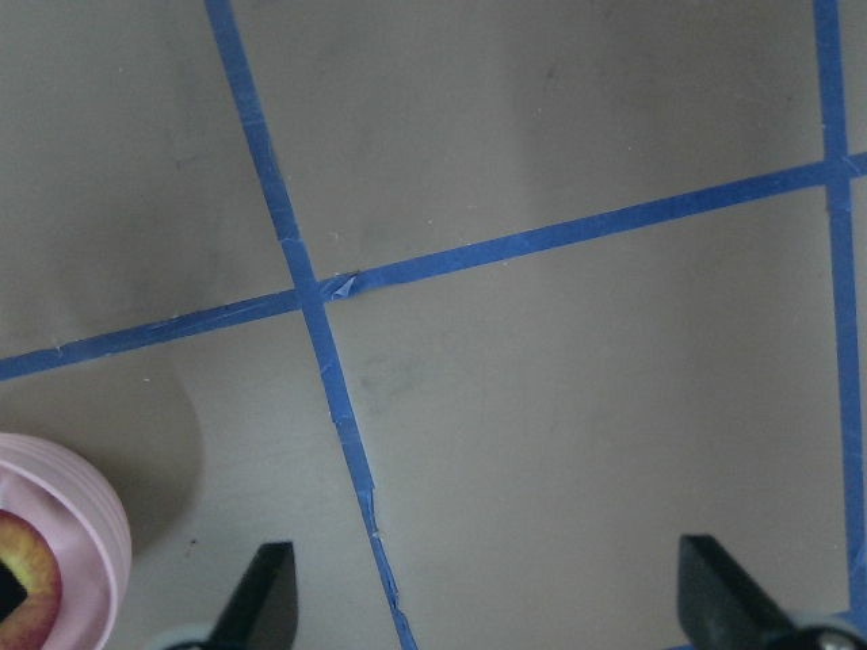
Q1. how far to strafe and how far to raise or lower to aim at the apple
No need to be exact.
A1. left: 174 millimeters, then down: 54 millimeters

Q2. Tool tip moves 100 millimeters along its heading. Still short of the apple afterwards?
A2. no

